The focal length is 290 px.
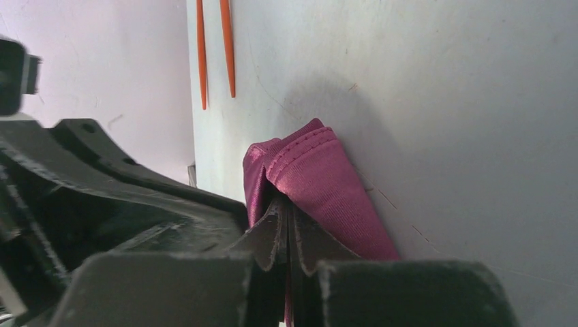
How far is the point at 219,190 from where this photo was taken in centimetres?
35.4

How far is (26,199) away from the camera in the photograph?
131 mm

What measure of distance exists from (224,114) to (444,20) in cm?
22.6

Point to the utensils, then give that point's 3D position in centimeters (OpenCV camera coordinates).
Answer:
(202, 62), at (-9.4, -10.8, 31.1)

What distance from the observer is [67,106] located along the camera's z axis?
0.442 metres

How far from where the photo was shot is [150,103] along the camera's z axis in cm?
49.4

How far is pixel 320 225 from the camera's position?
4.02 inches

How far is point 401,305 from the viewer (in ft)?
0.098

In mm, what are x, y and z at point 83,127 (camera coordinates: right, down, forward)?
(-121, -21, 169)

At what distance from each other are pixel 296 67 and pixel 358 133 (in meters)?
0.053

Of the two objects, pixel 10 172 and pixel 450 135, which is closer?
pixel 450 135

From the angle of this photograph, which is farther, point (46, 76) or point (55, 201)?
point (46, 76)

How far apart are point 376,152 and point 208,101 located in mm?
266

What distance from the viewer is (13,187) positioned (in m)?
0.129

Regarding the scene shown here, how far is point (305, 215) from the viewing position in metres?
0.109

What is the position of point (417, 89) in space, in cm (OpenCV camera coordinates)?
(3.5, -2.0, 8.0)

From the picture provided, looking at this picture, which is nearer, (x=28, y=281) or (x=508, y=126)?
(x=508, y=126)

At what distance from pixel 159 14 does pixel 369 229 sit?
45.4 cm
